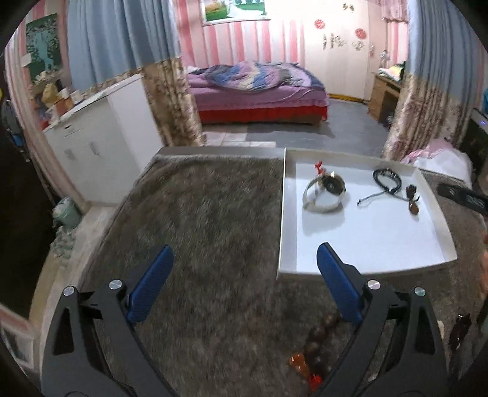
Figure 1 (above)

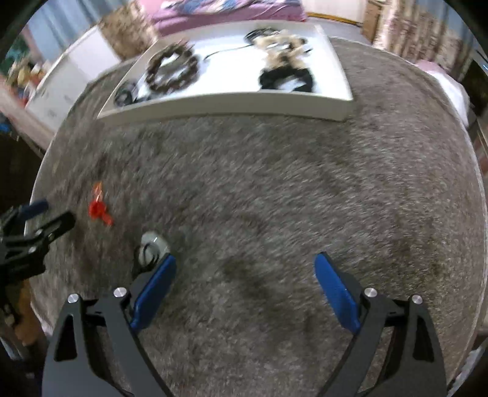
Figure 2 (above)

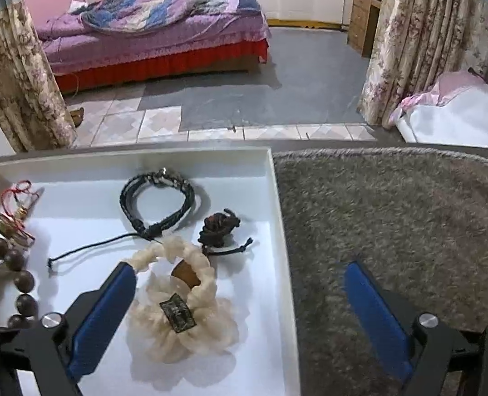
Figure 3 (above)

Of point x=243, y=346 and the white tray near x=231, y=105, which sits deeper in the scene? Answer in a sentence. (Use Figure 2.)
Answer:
The white tray near x=231, y=105 is further.
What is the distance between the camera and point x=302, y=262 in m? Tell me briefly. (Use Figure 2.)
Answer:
Roughly 0.141m from the viewpoint.
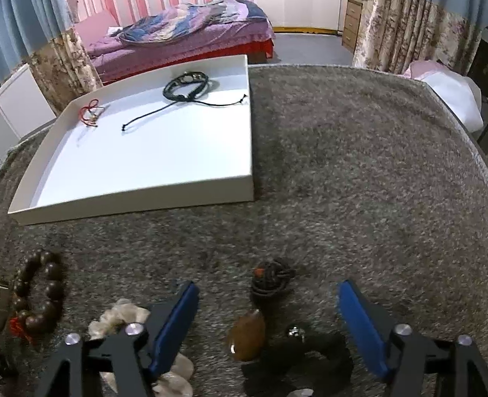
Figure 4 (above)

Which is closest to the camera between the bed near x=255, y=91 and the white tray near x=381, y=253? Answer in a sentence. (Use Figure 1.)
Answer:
I'd say the white tray.
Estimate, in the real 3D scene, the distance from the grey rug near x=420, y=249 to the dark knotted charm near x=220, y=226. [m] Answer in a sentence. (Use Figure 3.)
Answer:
I get 0.176m.
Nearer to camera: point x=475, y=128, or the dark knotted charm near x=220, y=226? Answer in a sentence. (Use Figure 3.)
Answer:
The dark knotted charm near x=220, y=226 is in front.
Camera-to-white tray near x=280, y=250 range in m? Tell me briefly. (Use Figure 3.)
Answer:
Estimated at 0.189m.
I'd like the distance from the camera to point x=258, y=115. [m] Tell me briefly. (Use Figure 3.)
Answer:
About 1.639m from the camera.
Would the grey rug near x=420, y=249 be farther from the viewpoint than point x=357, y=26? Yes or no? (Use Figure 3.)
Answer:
no
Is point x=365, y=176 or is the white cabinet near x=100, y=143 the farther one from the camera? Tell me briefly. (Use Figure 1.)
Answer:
The white cabinet near x=100, y=143, I'd say.
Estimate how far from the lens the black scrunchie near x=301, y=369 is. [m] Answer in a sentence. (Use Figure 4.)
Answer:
It's about 0.119m away.
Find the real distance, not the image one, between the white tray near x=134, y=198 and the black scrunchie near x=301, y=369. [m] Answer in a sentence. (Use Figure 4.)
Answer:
I'd say 0.185m.
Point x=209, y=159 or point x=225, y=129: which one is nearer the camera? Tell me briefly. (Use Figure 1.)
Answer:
Closer: point x=209, y=159
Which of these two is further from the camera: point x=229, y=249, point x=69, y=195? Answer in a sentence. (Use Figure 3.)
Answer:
Point x=69, y=195, it's more distant.
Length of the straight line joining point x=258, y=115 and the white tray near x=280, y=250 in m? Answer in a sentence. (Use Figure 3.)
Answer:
It's about 1.547m.
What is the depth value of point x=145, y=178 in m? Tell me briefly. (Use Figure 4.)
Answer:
Roughly 0.227m from the viewpoint.
